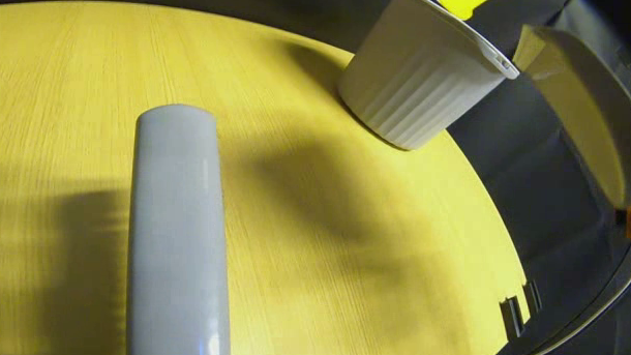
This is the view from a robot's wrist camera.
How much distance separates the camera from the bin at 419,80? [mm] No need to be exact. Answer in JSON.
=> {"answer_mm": 305}
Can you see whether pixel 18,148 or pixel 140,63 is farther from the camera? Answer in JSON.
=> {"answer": "pixel 140,63"}
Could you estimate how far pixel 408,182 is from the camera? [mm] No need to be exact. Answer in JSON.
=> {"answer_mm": 346}
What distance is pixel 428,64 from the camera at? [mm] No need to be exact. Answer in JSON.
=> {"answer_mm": 289}
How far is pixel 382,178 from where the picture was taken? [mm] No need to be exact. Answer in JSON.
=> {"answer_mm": 319}
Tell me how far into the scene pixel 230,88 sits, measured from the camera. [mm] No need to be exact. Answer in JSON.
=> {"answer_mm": 280}
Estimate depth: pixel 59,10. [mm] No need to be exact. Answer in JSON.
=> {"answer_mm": 251}
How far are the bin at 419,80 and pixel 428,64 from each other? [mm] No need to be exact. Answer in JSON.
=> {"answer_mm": 22}
